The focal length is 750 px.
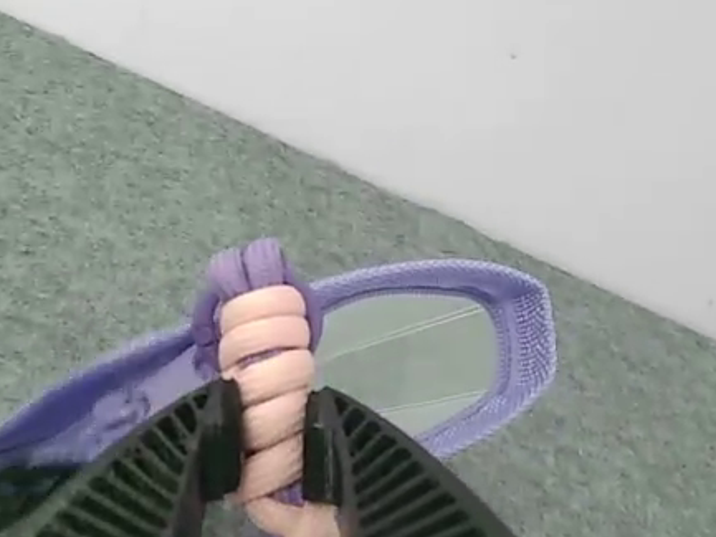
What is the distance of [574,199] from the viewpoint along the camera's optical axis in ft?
1.687

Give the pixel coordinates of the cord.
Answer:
[265,339]

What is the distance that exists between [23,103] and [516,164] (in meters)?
0.317

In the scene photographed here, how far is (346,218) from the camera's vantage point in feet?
1.584

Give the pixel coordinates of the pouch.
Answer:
(422, 351)

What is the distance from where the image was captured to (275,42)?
48.1 cm

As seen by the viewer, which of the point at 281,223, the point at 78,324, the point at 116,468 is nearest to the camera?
the point at 116,468

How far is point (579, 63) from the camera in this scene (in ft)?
1.498

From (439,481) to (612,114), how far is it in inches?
16.25

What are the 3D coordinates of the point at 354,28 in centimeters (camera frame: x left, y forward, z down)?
(0.2, 46.9, -15.1)

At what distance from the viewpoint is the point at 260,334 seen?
0.143 m

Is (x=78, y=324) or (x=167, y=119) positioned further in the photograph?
(x=167, y=119)

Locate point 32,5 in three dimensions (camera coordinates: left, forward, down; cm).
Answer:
(21.7, 48.3, -17.5)

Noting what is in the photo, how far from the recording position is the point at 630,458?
0.442m

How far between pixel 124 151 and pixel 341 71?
0.149 meters

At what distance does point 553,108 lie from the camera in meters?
0.478

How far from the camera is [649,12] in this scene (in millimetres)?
431

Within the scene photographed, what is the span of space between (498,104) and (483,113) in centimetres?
1.1
